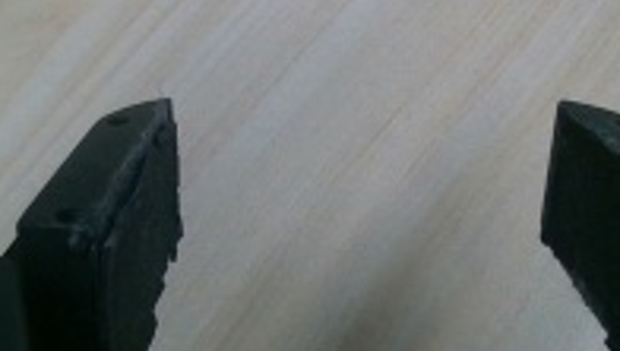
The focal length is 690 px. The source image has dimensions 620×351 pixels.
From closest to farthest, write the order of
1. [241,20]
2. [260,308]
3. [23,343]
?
[23,343]
[260,308]
[241,20]

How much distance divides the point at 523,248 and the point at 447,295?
0.019 meters

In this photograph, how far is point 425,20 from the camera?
0.520ft

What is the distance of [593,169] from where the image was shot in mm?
92

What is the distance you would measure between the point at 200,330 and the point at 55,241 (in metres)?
0.071

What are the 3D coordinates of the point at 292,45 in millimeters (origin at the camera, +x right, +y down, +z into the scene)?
(-4, -30, 156)

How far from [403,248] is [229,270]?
1.38 inches

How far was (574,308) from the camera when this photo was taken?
137mm

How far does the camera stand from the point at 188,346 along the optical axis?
0.134 metres

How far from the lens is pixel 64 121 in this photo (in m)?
0.150

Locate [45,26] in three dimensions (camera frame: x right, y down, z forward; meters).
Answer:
(-0.062, -0.035, 0.158)

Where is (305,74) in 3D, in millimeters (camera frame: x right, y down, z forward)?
(-1, -23, 154)

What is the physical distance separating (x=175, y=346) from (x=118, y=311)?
62 mm

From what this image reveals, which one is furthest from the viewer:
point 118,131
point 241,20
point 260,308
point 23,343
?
point 241,20

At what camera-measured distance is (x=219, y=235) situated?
141mm

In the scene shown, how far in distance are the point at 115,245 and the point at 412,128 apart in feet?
0.294

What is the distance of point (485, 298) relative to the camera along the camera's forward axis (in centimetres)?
13.7

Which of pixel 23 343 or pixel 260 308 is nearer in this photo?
pixel 23 343

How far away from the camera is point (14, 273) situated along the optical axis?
2.69 inches

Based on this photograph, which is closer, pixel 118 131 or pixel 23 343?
pixel 23 343

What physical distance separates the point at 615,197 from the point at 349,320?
0.206 feet

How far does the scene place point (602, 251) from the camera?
0.091 meters

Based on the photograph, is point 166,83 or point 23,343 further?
point 166,83
